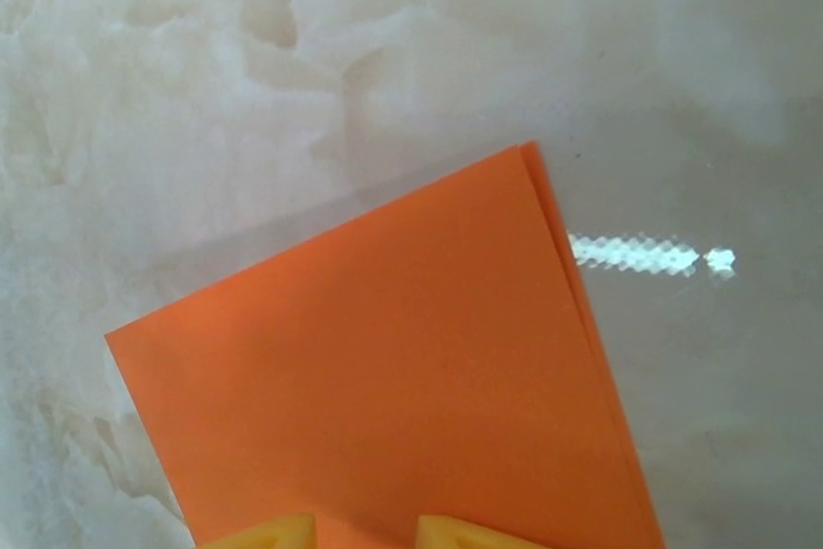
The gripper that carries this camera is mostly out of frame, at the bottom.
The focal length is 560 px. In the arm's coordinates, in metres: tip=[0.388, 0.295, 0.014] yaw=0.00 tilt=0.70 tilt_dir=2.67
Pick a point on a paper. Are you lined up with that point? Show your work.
Paper: at (367, 526)
Where the gripper would land if lowered vertically: (383, 530)
Gap right in the picture ≈ -0.003 m
Gap up in the picture ≈ -0.001 m
Picture right, in the arm's axes = (cos(yaw), sin(yaw)) = (cos(0.00), sin(0.00)) = (1.000, 0.000)
Picture up, in the arm's axes = (-sin(yaw), cos(yaw)) = (0.000, 1.000)
Move = gap right × picture right + gap up × picture up = -0.003 × (1.000, 0.000) + (-0.001) × (0.000, 1.000) = (-0.003, -0.001) m
Goal = tip + move = (0.388, 0.295) + (-0.003, -0.001) = (0.385, 0.294) m
Distance to move = √((-0.003)² + (-0.001)²) = 0.003 m
Lined up (within 0.02 m)? 0.003 < 0.02, so yes
